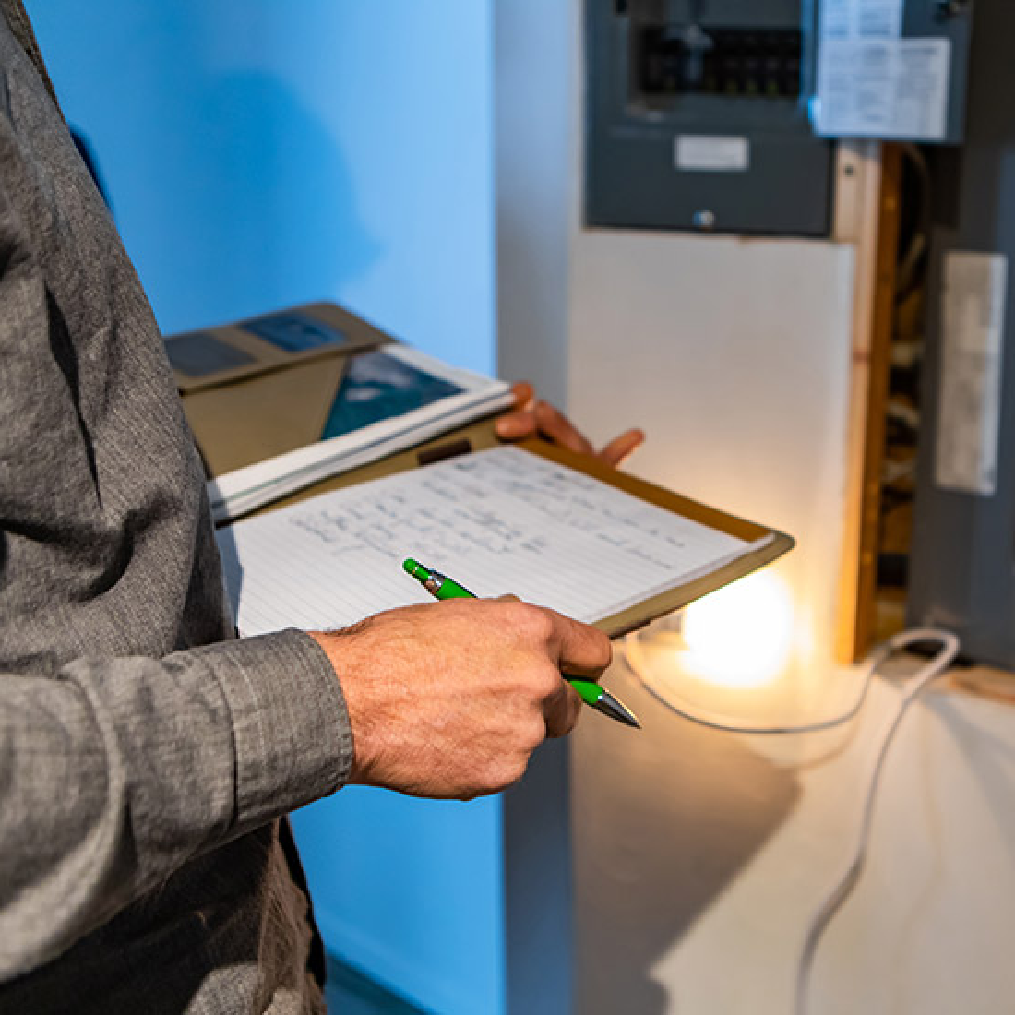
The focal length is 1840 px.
> What's the distance to the green pen at (578,683) from the camera position?
0.874m.
> What's the distance to the shirt cuff at (281,724) from the camera position?
0.771m.
> What's the distance to the lined paper at (465,543) from the camera position?
0.978m.
> How long is the lined paper at (465,543), measured along its longest visible side?
0.284m.
> How far is the shirt cuff at (281,724) located from the green pen at (578,683)?
0.153m.
